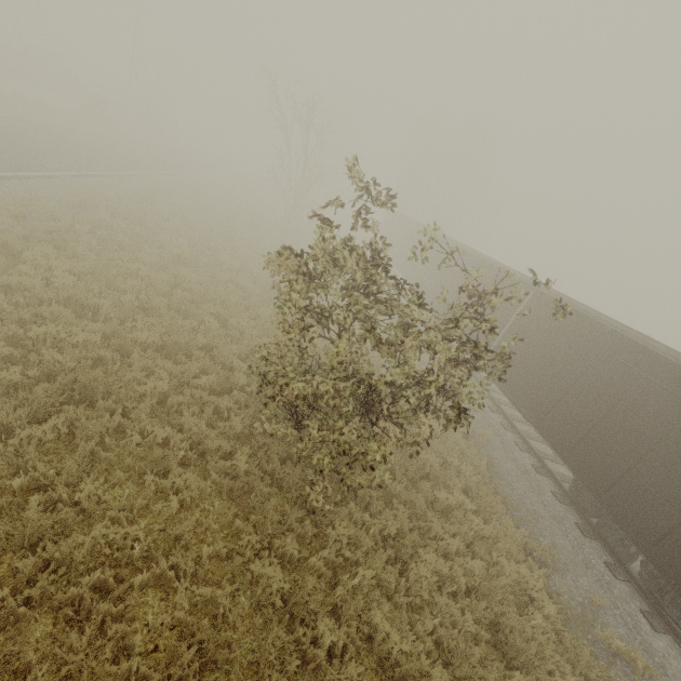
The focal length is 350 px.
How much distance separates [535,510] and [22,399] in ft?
39.3

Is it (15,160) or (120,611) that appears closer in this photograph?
(120,611)

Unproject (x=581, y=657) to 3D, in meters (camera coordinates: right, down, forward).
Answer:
(4.37, 5.76, 6.30)

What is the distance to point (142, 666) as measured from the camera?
3884 mm

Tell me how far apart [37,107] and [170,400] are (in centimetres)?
3257

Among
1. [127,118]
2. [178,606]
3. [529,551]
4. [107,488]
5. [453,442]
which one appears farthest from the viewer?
[127,118]

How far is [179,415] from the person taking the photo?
7.11 meters

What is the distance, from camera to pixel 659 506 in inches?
294

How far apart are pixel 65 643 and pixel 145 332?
657 centimetres

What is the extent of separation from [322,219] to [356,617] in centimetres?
612

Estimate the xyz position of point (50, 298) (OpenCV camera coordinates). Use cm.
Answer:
(-717, -103, 852)

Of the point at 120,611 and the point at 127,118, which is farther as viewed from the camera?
the point at 127,118

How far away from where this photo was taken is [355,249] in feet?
21.2

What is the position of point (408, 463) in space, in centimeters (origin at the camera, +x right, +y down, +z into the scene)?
(175, 316, 895)

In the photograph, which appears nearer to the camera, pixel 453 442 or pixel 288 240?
pixel 453 442

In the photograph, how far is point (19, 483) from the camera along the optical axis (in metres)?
4.83

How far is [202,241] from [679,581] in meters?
19.3

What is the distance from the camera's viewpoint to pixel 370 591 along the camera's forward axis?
19.7ft

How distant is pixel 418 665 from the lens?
15.8ft

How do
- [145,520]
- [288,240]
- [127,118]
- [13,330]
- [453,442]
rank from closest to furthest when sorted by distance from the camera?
[145,520] → [13,330] → [453,442] → [288,240] → [127,118]

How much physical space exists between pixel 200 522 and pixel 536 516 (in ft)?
27.8
